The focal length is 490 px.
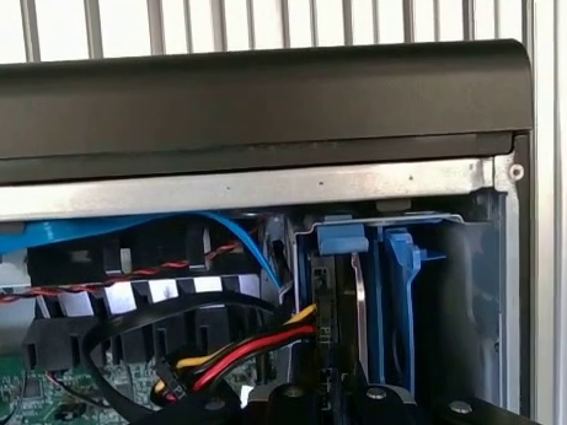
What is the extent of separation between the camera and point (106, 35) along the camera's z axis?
0.311 m

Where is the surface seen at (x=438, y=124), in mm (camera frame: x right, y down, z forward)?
(47, -27, 146)

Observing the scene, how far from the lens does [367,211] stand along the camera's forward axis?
6.60 inches

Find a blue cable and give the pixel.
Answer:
[74,227]

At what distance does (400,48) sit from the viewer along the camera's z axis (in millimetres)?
150

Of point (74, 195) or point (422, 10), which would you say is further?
point (422, 10)

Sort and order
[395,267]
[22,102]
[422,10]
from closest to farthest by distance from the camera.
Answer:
[22,102] < [395,267] < [422,10]

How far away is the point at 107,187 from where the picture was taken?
147 millimetres

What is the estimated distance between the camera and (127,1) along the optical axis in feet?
1.018

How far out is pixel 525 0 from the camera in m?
0.316

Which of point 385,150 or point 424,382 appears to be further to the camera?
point 424,382

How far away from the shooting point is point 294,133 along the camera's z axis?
14.5 cm

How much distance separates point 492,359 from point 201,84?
14.0 cm

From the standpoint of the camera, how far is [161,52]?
0.313m

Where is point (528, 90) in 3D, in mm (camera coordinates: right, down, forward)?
(75, -37, 147)

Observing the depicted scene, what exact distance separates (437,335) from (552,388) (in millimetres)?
195

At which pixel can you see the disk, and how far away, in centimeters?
(344, 292), 17.0 centimeters

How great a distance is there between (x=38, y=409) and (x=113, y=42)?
0.788 feet

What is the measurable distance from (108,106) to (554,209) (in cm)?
30.3
